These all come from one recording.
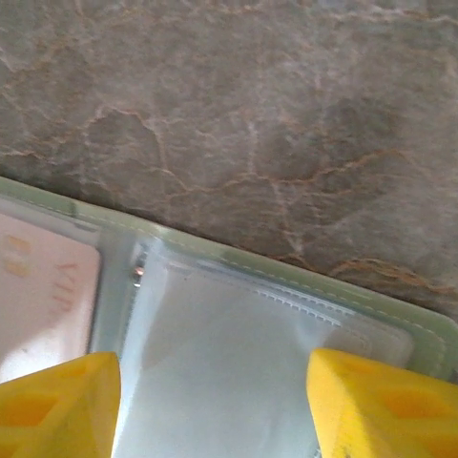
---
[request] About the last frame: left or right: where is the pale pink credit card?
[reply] left
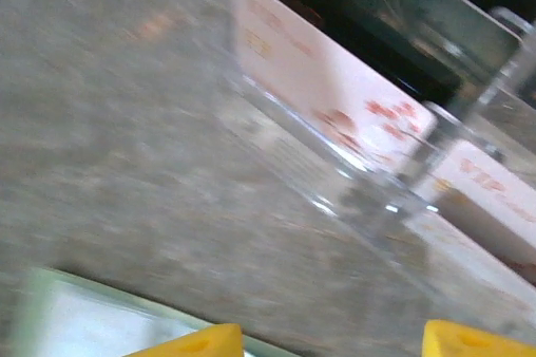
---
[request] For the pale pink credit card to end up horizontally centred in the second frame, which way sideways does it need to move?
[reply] left
